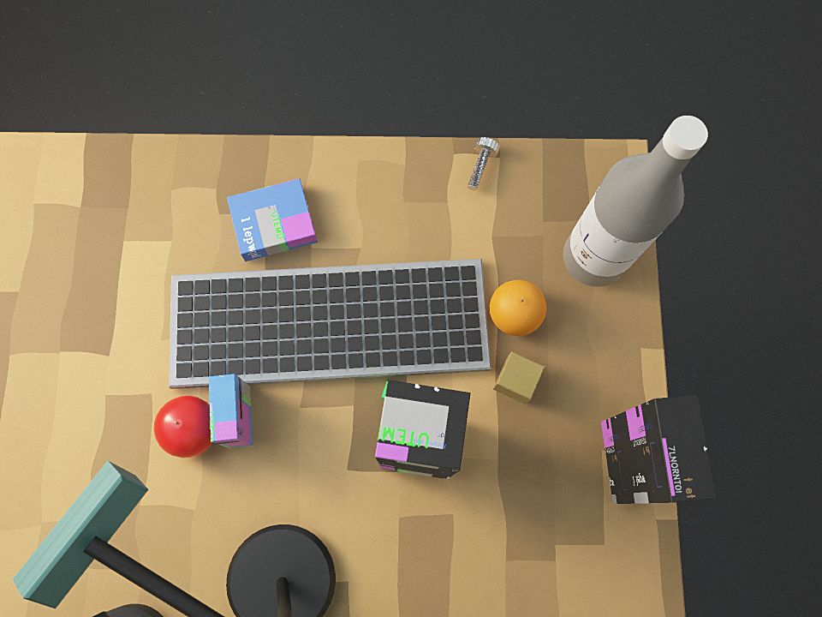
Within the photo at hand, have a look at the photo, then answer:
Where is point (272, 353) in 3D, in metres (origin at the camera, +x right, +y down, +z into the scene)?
(-0.154, 0.050, 0.836)

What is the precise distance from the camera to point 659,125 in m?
1.731

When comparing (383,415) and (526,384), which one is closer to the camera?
(383,415)

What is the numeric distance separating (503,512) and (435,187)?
1.261 ft

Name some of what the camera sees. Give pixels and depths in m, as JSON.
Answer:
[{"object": "bolt", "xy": [485, 152], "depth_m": 0.899}, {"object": "keyboard", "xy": [329, 323], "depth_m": 0.849}]

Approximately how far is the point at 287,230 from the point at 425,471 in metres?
0.319

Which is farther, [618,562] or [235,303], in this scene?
[235,303]

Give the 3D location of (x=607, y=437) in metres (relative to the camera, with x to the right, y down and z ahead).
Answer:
(0.213, 0.140, 0.815)

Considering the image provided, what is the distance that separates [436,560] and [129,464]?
13.69 inches

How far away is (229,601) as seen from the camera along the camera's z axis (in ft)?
2.533

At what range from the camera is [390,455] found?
2.076 feet

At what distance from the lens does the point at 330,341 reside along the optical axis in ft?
2.757

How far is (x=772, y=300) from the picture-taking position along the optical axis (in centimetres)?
162.6

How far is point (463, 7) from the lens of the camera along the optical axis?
1.807m

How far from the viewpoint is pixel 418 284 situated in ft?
2.827

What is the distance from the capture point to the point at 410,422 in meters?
0.640

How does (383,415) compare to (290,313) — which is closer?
(383,415)

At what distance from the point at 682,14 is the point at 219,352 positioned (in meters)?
1.504
